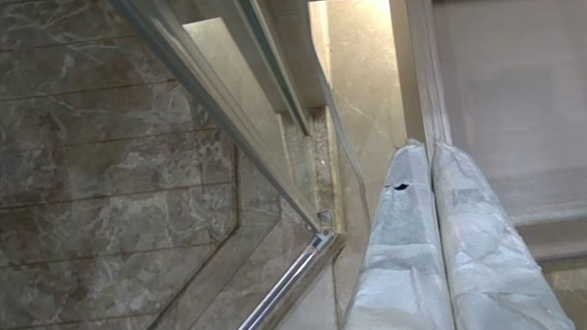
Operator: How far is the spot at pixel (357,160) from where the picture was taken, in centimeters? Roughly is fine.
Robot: It's about 70 centimeters away.
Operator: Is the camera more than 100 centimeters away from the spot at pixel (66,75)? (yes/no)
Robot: No
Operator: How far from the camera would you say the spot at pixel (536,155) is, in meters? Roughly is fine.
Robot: Maybe 0.42 meters.
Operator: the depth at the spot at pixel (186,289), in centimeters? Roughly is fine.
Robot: 66 centimeters.
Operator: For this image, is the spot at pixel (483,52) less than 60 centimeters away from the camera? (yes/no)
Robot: Yes
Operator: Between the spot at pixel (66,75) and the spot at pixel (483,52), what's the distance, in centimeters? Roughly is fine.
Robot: It comes to 57 centimeters.
